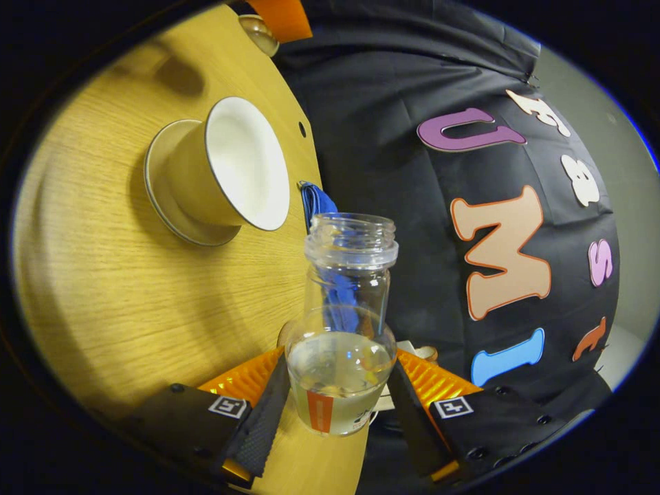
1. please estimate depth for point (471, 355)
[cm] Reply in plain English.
It's 45.9 centimetres away.
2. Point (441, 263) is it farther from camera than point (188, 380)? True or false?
true
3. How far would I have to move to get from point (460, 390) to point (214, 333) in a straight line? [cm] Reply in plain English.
Roughly 15.0 centimetres in a straight line.
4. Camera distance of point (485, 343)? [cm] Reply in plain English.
Estimated at 45.2 centimetres.
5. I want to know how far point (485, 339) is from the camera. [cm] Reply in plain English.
Approximately 45.3 centimetres.
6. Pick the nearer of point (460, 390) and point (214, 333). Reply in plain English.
Point (460, 390) is the nearer one.
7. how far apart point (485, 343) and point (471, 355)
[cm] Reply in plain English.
Estimated: 5.5 centimetres.
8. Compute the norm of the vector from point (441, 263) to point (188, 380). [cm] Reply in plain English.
Just about 57.3 centimetres.
